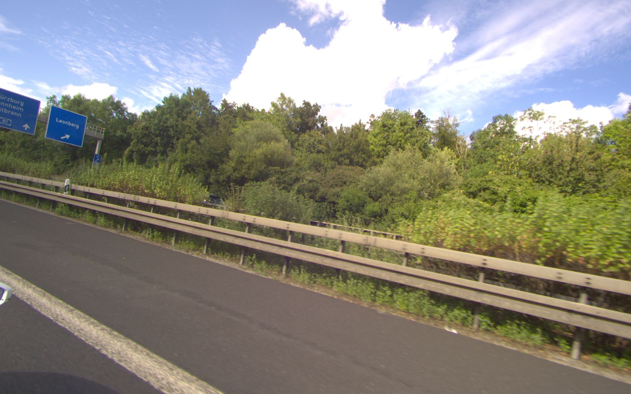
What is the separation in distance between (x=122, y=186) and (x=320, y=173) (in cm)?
2254

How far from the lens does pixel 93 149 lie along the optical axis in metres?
52.4

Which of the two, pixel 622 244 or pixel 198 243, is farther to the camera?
pixel 198 243

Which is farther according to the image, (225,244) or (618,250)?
(225,244)

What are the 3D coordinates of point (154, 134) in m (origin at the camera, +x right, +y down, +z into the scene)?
(-21.28, -9.08, 42.63)

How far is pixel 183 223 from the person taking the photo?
8.78 meters

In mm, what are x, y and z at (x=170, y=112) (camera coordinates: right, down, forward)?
(-18816, -11593, 41648)

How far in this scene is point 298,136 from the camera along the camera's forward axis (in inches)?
2548

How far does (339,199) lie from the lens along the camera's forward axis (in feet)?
89.3

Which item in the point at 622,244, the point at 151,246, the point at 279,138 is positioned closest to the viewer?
the point at 622,244

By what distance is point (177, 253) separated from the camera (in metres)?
7.65

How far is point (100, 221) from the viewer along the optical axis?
36.4 ft

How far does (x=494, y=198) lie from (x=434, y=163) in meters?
6.54

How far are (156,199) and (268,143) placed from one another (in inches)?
983

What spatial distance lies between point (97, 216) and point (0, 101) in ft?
122

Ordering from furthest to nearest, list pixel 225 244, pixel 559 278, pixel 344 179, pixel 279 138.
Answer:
pixel 279 138
pixel 344 179
pixel 225 244
pixel 559 278

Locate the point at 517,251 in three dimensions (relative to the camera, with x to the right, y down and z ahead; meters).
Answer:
(3.89, 0.86, 6.29)

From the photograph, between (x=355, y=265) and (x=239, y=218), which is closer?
(x=355, y=265)

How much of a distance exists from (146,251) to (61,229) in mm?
3340

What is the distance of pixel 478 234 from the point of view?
6.53 m

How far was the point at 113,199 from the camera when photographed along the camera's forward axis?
476 inches

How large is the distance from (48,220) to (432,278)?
1109 cm

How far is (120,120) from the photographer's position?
177 ft
